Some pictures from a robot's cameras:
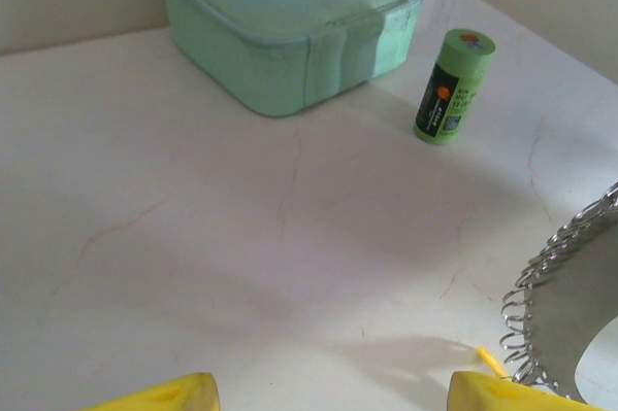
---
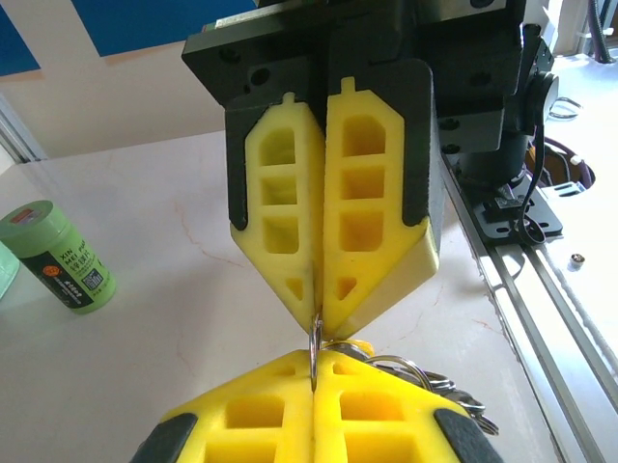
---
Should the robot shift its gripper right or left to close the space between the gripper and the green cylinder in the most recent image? left
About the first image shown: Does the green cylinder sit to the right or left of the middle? right
